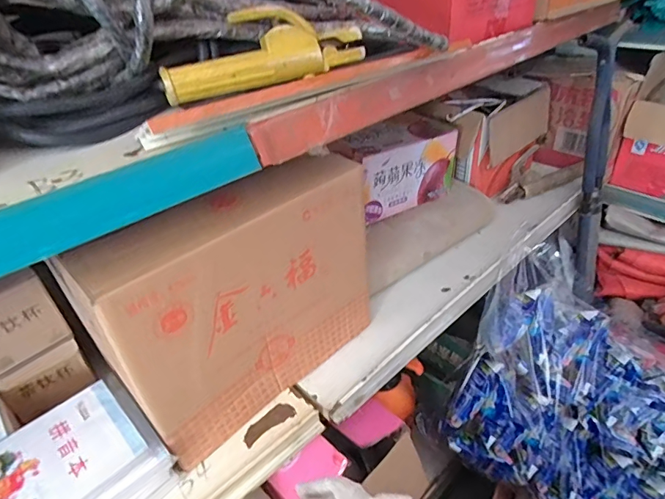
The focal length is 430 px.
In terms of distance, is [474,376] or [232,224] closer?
[232,224]

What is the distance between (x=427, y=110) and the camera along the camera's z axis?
3.000 ft

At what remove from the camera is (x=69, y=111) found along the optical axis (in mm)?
419

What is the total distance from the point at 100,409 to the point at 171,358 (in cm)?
14.2

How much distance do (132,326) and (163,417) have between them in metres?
0.133

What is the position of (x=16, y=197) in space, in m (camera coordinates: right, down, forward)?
(-0.241, -0.039, 0.345)

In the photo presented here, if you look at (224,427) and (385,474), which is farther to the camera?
(385,474)

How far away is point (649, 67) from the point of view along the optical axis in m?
0.980

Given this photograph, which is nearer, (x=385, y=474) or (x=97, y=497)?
(x=97, y=497)

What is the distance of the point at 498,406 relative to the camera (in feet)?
2.408

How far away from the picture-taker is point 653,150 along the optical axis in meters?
1.030

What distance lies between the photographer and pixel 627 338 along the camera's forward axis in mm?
739

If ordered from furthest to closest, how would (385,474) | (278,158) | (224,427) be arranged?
(385,474), (224,427), (278,158)

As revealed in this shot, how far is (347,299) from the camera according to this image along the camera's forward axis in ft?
2.119

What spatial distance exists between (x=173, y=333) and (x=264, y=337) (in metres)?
0.137

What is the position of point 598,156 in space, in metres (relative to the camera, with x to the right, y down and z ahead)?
(0.602, -0.210, 0.952)

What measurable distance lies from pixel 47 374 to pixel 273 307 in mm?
325

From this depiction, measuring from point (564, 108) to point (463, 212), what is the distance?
0.454 metres

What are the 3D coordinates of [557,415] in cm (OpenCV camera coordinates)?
(39.0, 28.8, 73.2)

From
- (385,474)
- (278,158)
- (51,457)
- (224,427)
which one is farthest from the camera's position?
(385,474)

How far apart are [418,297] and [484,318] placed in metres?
0.123

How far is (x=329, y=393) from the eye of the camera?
61.7 cm

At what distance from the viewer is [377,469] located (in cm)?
70.7
